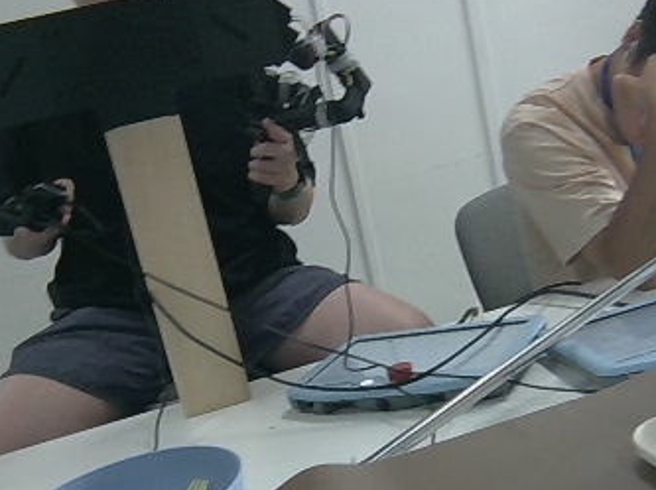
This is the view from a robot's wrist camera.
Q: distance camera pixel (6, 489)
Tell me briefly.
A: About 113 cm from the camera.
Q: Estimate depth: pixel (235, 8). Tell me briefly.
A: 121 cm or so.
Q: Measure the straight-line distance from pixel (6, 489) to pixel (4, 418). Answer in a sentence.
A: They're about 23 cm apart.
